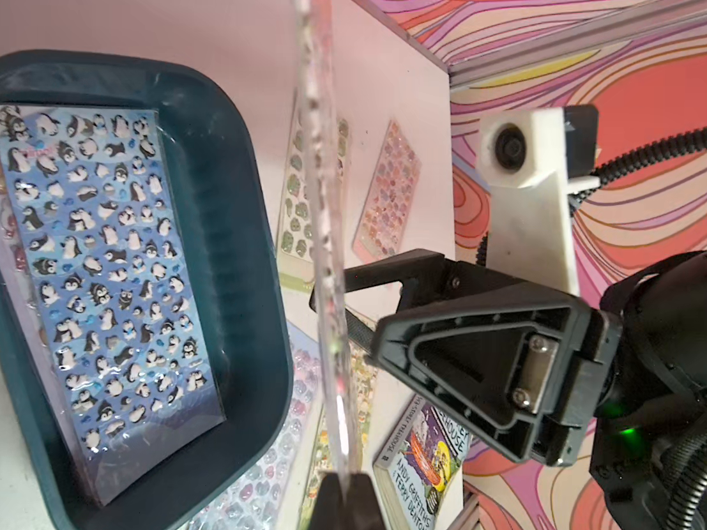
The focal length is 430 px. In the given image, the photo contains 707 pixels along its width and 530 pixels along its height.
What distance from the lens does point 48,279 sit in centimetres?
24.4

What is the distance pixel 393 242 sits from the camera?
0.576 metres

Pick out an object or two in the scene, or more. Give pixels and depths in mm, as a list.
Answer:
- penguin sheet (103, 281): 268 mm

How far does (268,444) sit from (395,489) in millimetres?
281

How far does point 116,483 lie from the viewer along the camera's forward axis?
26.3cm

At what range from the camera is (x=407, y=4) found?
58.9 cm

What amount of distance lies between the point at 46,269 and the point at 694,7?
2.611ft

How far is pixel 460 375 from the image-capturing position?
6.80 inches

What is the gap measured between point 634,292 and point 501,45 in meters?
0.591

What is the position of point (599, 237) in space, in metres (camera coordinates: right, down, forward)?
(0.380, -0.041, 0.678)

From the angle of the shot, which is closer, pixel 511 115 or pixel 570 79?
pixel 511 115

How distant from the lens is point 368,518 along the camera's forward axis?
3.14 inches

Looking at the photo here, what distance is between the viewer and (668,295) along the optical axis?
0.739 ft

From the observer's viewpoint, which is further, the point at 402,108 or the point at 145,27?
the point at 402,108

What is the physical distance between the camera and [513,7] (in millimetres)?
613

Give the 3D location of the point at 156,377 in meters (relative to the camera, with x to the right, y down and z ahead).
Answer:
(-0.137, 0.073, 0.294)

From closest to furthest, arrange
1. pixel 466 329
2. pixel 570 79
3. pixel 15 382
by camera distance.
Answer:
pixel 466 329, pixel 15 382, pixel 570 79

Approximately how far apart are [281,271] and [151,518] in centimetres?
21.2
